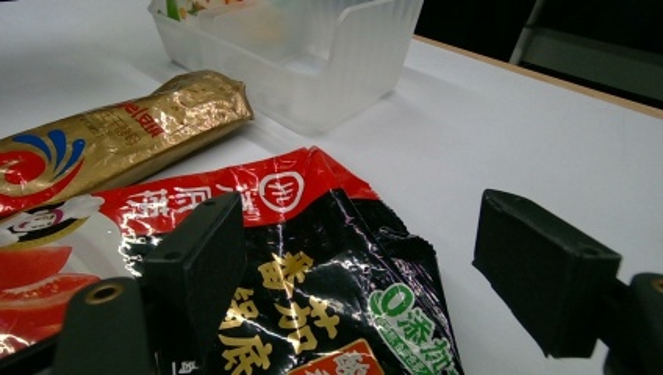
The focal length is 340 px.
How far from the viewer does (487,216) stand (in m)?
0.093

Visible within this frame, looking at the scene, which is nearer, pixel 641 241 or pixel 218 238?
pixel 218 238

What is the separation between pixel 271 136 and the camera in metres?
0.265

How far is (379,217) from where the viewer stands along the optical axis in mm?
176

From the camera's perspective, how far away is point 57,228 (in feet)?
0.450

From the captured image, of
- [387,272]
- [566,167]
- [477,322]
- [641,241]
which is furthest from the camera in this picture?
[566,167]

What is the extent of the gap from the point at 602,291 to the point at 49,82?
0.412m

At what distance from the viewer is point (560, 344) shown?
0.229ft

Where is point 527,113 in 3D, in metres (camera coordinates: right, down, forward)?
(0.184, -0.069, 0.316)

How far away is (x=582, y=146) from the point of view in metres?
0.283

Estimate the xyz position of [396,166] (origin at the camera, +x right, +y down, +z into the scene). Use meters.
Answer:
(0.047, -0.015, 0.247)

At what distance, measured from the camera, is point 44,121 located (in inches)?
10.42

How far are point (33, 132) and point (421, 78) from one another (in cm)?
32.3

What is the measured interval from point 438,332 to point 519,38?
1.705 metres

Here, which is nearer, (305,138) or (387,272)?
(387,272)

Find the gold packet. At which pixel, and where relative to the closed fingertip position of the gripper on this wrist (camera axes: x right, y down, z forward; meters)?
[118, 141], offset (-0.141, -0.035, 0.098)

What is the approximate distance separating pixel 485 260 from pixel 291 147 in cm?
18.5

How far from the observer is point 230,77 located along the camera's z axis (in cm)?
28.7
